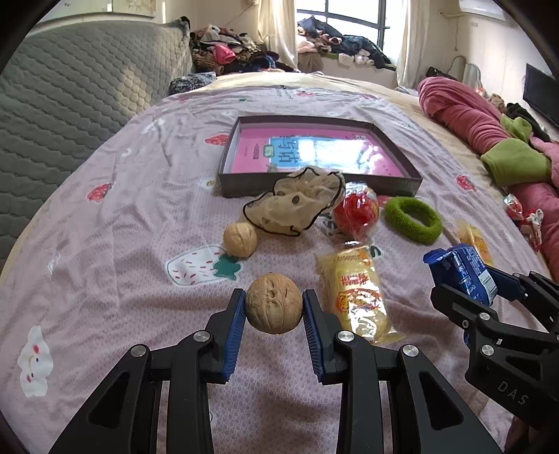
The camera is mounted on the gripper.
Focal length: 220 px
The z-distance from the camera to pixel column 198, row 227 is 24 centimetres.
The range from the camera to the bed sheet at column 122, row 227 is 23 centimetres.
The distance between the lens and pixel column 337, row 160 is 34 centimetres.
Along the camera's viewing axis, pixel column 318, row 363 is 7 centimetres out.
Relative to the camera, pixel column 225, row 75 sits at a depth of 127 centimetres.
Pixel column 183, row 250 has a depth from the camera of 21 centimetres.
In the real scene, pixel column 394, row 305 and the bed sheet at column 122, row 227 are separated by 32 centimetres, point to point.
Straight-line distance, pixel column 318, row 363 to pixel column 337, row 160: 33 centimetres.
